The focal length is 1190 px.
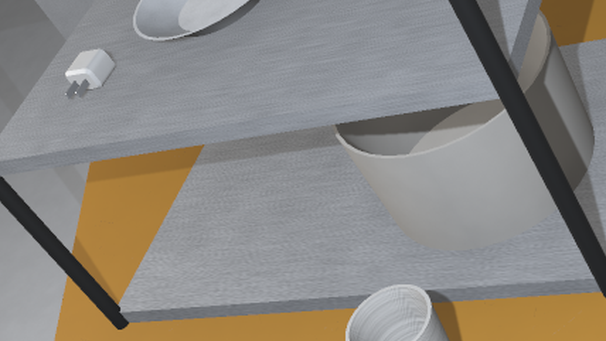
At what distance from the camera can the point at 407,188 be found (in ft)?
3.131

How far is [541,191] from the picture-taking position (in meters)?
0.953

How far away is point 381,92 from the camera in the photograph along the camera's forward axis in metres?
0.834

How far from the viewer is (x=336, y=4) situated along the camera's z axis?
95.5 centimetres

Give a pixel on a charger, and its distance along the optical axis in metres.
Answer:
[88, 71], 1.035 metres

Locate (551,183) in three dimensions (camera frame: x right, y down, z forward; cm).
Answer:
(17.3, 0.9, 82.3)

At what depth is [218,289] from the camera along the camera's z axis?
3.660 ft

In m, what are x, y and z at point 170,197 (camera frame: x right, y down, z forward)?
(-0.141, 0.028, 1.300)

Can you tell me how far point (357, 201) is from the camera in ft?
3.632

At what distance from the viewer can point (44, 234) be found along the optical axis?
3.606 feet

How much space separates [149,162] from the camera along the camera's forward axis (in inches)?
54.12
